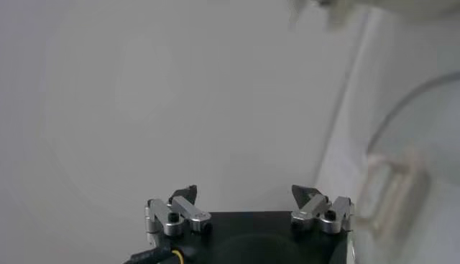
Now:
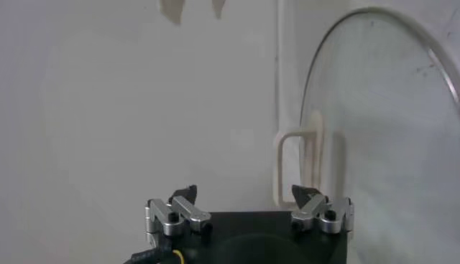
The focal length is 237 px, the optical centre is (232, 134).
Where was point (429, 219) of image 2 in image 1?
out of view
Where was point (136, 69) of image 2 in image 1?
[218, 50]
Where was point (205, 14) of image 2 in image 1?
[300, 16]
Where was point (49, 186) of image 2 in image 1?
[110, 131]
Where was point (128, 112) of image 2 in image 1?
[198, 87]
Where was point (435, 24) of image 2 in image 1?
out of view
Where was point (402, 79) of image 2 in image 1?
out of view
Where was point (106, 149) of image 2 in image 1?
[169, 114]
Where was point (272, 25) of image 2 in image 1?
[360, 45]
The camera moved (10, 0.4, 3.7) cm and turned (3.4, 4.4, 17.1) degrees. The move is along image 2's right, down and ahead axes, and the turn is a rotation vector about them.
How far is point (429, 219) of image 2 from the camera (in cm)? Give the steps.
Same point in image 1: out of view, so can't triangulate
Estimated depth ≈ 13.9 cm
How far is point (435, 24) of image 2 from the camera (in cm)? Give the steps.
Same point in image 1: out of view, so can't triangulate
Estimated depth ≈ 13.4 cm
